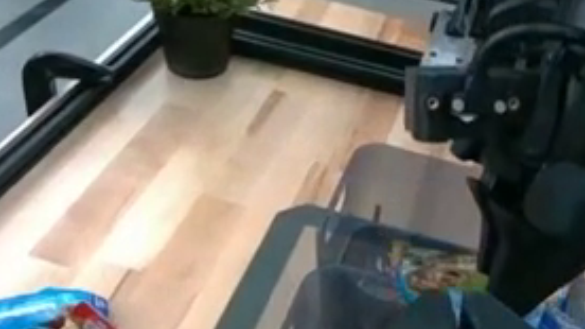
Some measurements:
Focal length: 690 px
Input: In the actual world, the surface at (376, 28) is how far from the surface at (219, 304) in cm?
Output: Measured in 3D, the distance from the surface at (376, 28) to the surface at (219, 304) is 45.8 centimetres.
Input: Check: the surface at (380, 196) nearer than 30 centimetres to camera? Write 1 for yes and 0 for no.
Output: 0
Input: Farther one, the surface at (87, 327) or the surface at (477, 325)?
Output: When the surface at (87, 327) and the surface at (477, 325) are compared by camera distance, the farther is the surface at (87, 327).
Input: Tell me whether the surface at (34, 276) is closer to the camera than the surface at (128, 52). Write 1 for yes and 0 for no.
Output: 1
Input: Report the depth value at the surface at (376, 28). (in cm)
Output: From the viewpoint of this photo, the surface at (376, 28) is 84.5 centimetres away.
